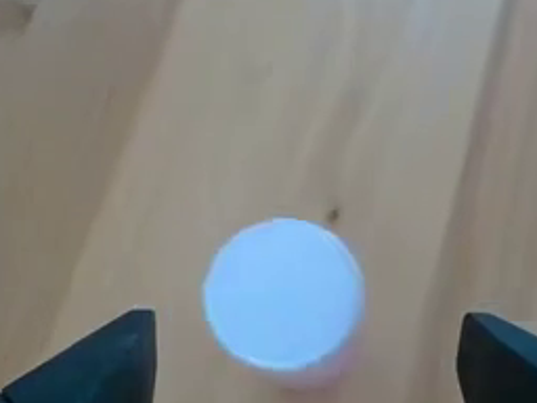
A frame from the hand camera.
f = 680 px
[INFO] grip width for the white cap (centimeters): 3
